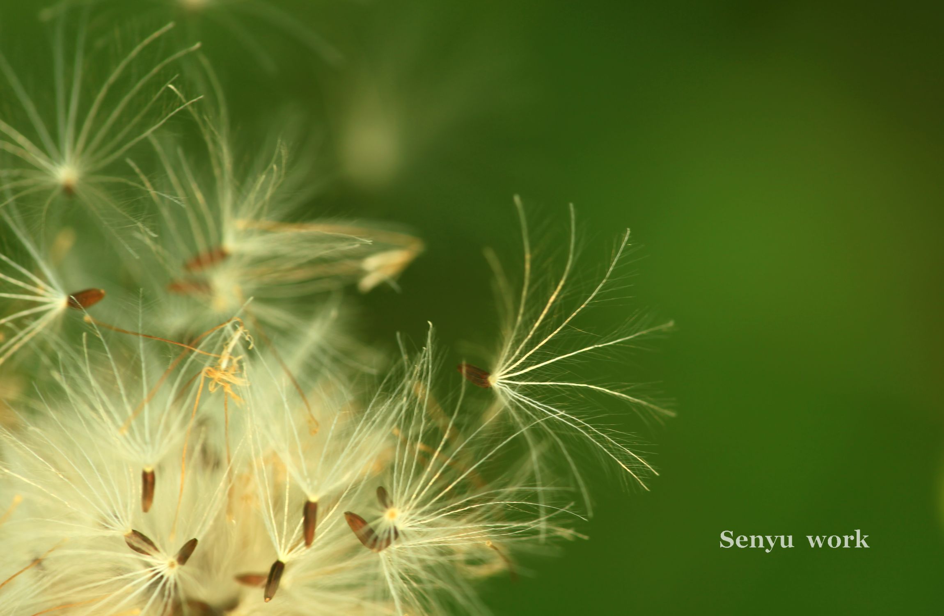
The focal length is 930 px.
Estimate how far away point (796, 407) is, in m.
0.099
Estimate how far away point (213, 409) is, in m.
0.078
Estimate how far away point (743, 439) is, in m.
0.098
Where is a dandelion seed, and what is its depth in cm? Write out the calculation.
Pixel: (556, 353)
Edge pixels: (516, 197), (587, 497)
Apparent size = sqrt((587 - 516)**2 + (497 - 197)**2) = 308 px
Physical size ~ 2.4 cm
Depth = focal length * physical size / apparent size = 930 * 2.4 / 308 = 7.2 cm
